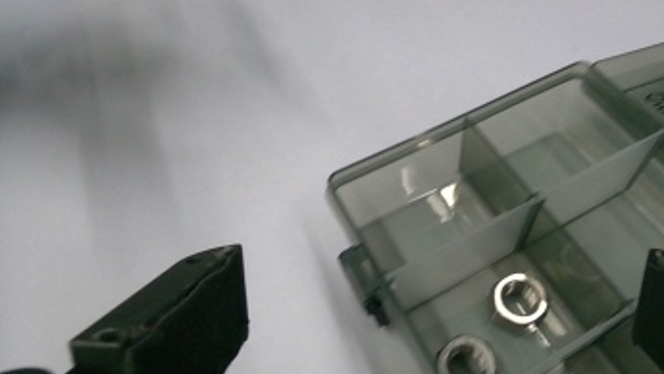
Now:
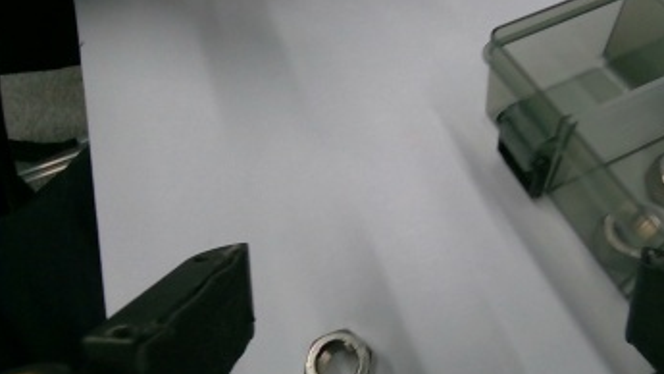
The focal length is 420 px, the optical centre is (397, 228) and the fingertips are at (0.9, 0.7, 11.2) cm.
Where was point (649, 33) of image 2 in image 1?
[485, 163]
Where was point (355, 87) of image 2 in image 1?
[229, 203]
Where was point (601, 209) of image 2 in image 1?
[430, 348]
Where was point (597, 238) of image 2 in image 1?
[432, 373]
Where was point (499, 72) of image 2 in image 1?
[335, 215]
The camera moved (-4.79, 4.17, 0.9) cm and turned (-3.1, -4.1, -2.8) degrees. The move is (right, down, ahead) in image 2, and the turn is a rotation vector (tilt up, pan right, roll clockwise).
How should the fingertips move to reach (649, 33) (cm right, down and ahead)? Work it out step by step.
In image 1: (485, 163)
Lens distortion: small
With the camera's turn undone = (485, 163) rotated by (3.1, 4.1, 2.8) degrees = (522, 143)
Disparity in x = 522 - 649 = -127 px
Pixels from centre = 522 - 397 = 125 px
Depth = (focal length * move right - pixels from centre * move ahead) / disparity = (420 * (-4.79) - 125 * 0.9) / (-127) = (-2011.8 - 112.5) / (-127) = -2124.3 / (-127) = 16.7 cm
Right of the camera = (x - centre x) * depth / focal length = (649 - 397) * 16.7 / 420 = 10.0 cm
Down from the camera = (y - centre y) * depth / focal length = (33 - 228) * 16.7 / 420 = -7.8 cm
From the fingertips = (right, down, depth) - fingertips = (10.0, -7.8, 16.7) - (0.9, 0.7, 11.2) = (9.1, -8.5, 5.5) cm
Between the fingers? no
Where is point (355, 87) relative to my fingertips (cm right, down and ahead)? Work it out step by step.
In image 1: (229, 203)
Lens distortion: small
With the camera's turn undone = (229, 203) rotated by (3.1, 4.1, 2.8) degrees = (264, 174)
Disparity in x = 264 - 355 = -91 px
Pixels from centre = 264 - 397 = -133 px
Depth = (focal length * move right - pixels from centre * move ahead) / disparity = (420 * (-4.79) - (-133) * 0.9) / (-91) = (-2011.8 - (-119.7)) / (-91) = -1892.1 / (-91) = 20.8 cm
Right of the camera = (x - centre x) * depth / focal length = (355 - 397) * 20.8 / 420 = -2.1 cm
Down from the camera = (y - centre y) * depth / focal length = (87 - 228) * 20.8 / 420 = -7.0 cm
From the fingertips = (right, down, depth) - fingertips = (-2.1, -7.0, 20.8) - (0.9, 0.7, 11.2) = (-3.0, -7.7, 9.6) cm
Between the fingers? no
